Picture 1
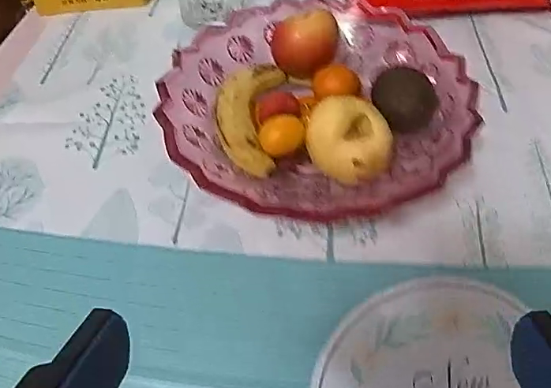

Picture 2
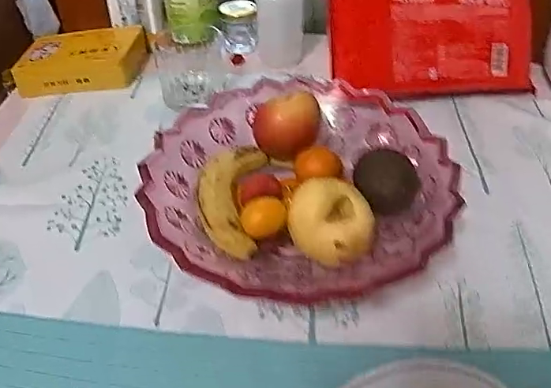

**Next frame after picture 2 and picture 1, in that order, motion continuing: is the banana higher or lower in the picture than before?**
Higher.

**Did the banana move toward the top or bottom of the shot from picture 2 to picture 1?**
Top.

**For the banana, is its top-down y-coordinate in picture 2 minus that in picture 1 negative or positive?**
Positive.

